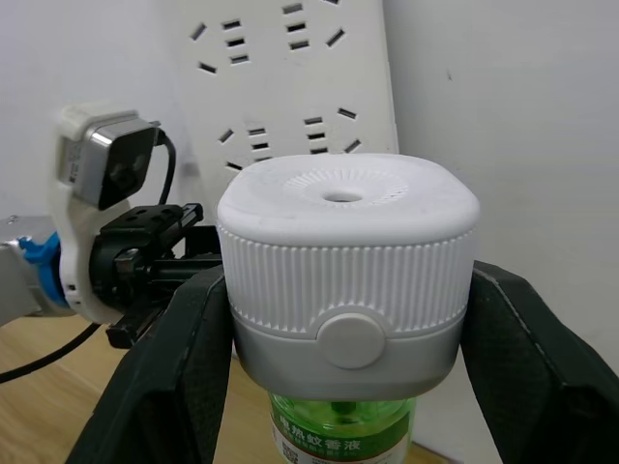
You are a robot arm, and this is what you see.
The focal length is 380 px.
From where the picture was taken, the spot at pixel (323, 324) is about 7.1 cm away.
The camera is separated from the spot at pixel (284, 341) by 7.5 cm.
The distance from the camera to the spot at pixel (292, 277) comes out to 6.9 cm.
Ranking the spot at pixel (146, 278) and the spot at pixel (415, 212) by depth, the farther comes out as the spot at pixel (146, 278).
The z-distance from the camera to the spot at pixel (369, 200) is 7.8 cm.
The z-distance from the camera to the spot at pixel (390, 345) is 7.3 cm.
The segment joining the spot at pixel (369, 200) and the spot at pixel (415, 212) has a length of 1.1 cm.
